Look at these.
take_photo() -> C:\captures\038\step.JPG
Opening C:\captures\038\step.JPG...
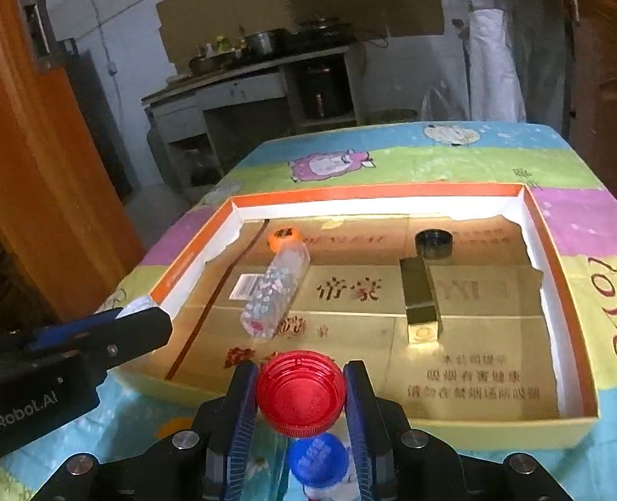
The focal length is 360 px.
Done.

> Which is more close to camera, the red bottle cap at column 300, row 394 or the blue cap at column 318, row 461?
the red bottle cap
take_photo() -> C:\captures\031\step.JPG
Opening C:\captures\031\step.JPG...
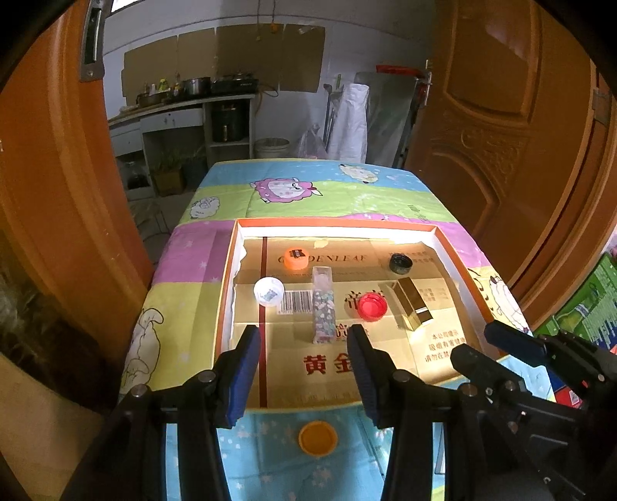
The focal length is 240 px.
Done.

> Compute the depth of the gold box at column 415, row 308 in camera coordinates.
231 mm
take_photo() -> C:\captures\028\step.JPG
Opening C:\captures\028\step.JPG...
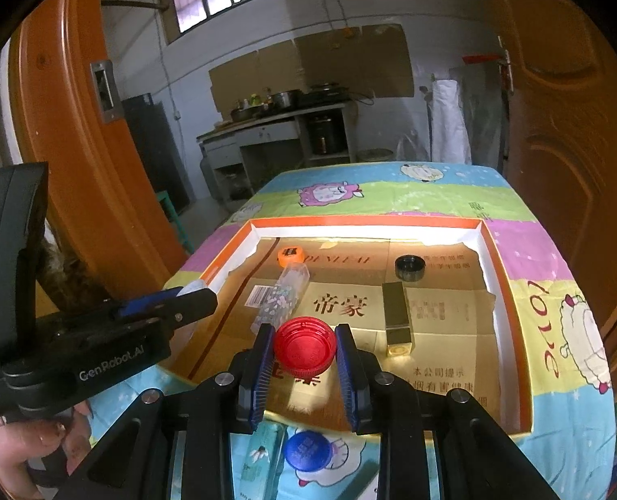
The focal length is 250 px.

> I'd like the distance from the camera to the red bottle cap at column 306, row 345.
115 mm
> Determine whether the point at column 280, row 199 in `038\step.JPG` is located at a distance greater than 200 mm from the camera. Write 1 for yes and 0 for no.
1
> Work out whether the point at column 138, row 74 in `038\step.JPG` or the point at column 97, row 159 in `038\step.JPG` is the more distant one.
the point at column 138, row 74 in `038\step.JPG`
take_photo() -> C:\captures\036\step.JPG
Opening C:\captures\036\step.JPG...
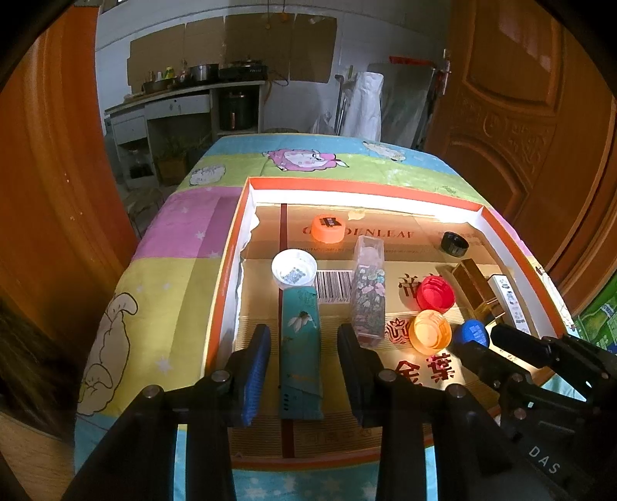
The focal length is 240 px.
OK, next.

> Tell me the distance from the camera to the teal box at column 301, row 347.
125 mm
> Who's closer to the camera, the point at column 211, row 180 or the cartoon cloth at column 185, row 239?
the cartoon cloth at column 185, row 239
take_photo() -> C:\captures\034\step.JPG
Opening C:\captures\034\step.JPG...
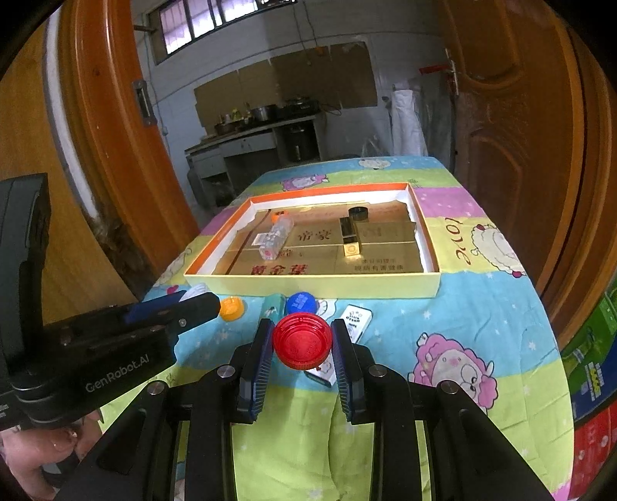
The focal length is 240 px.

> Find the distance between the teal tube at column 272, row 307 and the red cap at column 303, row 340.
129 mm
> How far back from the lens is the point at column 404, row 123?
1210 mm
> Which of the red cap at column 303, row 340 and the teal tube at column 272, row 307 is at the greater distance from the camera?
the teal tube
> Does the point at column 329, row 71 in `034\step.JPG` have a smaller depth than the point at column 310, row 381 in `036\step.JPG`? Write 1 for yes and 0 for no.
0
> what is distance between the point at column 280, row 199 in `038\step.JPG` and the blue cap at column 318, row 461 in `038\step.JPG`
268 mm
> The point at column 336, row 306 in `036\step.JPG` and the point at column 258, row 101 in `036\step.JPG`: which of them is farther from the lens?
the point at column 258, row 101 in `036\step.JPG`
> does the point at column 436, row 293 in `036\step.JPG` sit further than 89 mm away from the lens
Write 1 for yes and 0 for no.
1
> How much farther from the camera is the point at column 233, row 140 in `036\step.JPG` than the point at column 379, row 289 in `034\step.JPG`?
203 mm
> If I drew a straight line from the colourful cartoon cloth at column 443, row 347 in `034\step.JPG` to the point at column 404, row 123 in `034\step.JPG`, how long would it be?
1501 mm
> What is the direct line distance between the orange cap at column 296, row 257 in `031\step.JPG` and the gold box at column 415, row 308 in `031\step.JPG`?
146 mm
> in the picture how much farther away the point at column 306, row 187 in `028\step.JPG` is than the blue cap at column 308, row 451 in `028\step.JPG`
382 mm
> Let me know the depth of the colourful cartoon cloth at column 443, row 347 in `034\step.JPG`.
170 mm
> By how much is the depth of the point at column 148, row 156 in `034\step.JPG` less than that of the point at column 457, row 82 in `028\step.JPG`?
605 mm
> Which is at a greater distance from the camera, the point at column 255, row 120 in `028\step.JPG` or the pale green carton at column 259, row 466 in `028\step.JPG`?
the point at column 255, row 120 in `028\step.JPG`
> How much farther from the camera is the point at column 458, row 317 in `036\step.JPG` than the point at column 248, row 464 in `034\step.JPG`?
31 mm
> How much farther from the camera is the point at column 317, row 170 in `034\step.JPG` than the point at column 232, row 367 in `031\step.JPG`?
534 mm
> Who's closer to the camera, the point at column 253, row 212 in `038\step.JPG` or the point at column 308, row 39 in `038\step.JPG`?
the point at column 253, row 212 in `038\step.JPG`
